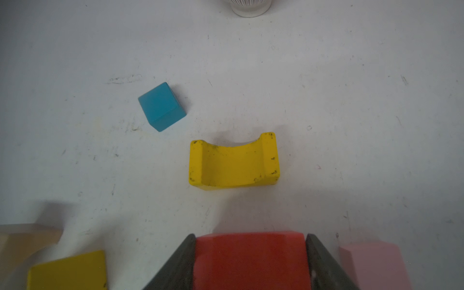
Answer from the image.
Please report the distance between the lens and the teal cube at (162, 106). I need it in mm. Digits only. 138
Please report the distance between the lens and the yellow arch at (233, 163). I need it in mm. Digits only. 116
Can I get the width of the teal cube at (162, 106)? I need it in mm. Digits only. 29
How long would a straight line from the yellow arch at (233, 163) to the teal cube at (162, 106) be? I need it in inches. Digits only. 3.2
